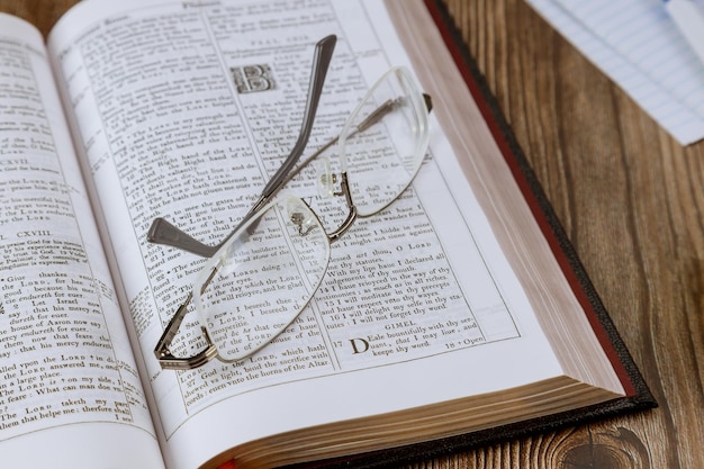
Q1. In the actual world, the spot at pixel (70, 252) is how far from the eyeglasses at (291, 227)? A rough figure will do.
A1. 8 cm

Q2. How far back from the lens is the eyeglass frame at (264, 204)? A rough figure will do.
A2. 49 cm

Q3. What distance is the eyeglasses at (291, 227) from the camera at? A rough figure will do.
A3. 48 cm

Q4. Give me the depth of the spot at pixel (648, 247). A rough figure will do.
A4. 52 cm

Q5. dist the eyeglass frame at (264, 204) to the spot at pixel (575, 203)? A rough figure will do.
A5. 12 cm

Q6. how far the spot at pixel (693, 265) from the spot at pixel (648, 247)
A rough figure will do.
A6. 2 cm

